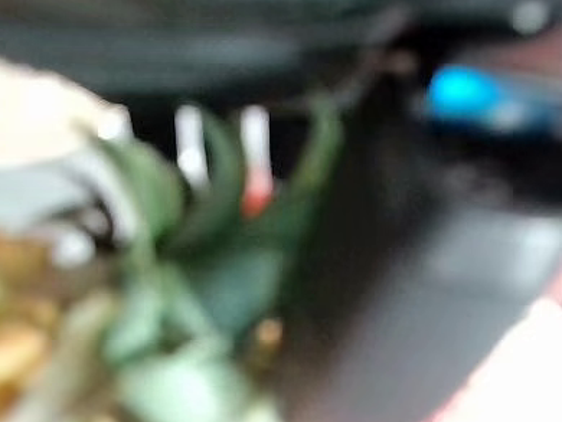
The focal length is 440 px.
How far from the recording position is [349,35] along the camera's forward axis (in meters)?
0.054

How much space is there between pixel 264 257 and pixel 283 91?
2.8 cm

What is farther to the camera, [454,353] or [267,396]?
[267,396]

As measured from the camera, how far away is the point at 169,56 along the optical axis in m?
0.058

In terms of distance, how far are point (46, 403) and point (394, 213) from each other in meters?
0.062

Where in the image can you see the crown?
(195, 284)

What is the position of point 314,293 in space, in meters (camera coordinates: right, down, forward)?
(0.005, 0.012, 0.063)

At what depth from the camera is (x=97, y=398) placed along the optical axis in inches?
2.78

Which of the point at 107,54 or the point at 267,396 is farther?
the point at 267,396

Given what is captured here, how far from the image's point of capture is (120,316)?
0.071 metres

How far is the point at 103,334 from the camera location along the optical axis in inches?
2.76

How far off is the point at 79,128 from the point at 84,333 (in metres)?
0.035

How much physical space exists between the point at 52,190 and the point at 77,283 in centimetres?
12.5

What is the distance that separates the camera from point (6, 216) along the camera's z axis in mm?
171

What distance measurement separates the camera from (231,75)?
0.203 feet

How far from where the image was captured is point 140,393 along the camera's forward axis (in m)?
0.073

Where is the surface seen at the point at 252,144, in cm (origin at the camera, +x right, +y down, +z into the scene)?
(-0.6, -1.5, 9.9)
